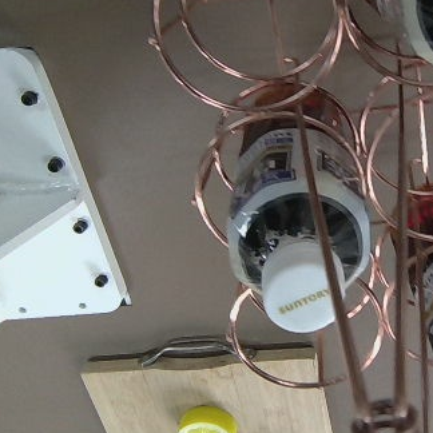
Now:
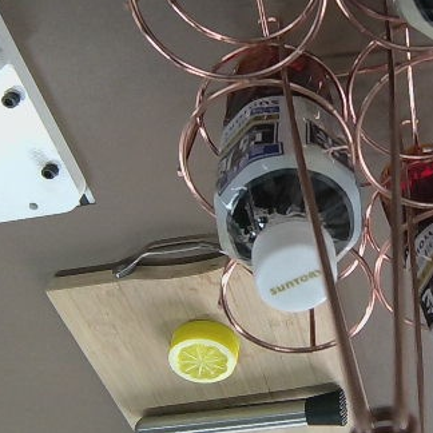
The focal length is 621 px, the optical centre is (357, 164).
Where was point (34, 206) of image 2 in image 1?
[83, 306]
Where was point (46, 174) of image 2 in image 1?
[97, 283]
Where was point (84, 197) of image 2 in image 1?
[124, 300]
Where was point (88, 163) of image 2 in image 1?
[131, 274]
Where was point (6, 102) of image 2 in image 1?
[75, 229]
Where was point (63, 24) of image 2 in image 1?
[127, 173]
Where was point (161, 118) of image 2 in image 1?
[193, 244]
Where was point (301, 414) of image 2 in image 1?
out of view
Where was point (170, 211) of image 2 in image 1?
[191, 315]
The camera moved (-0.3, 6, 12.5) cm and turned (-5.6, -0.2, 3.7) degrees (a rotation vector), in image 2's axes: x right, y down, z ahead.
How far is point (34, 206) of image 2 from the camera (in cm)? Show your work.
In image 1: (83, 306)
Lens distortion: small
With the camera's turn undone = (83, 306) rotated by (5.6, 0.2, -3.7) degrees = (98, 260)
Shift in x = 98 - 34 = 64 px
Pixels from centre = 98 - 357 = -259 px
Depth = (focal length · move right - pixels from centre · move ahead) / shift = (621 · (-0.3) - (-259) · 12.5) / 64 = (-186.3 - (-3237.5)) / 64 = 3051.2 / 64 = 47.7 cm
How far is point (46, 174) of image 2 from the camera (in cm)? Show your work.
In image 1: (97, 283)
Lens distortion: small
With the camera's turn undone = (97, 283) rotated by (5.6, 0.2, -3.7) degrees = (110, 237)
Shift in x = 110 - 46 = 64 px
Pixels from centre = 110 - 357 = -247 px
Depth = (focal length · move right - pixels from centre · move ahead) / shift = (621 · (-0.3) - (-247) · 12.5) / 64 = (-186.3 - (-3087.5)) / 64 = 2901.2 / 64 = 45.3 cm
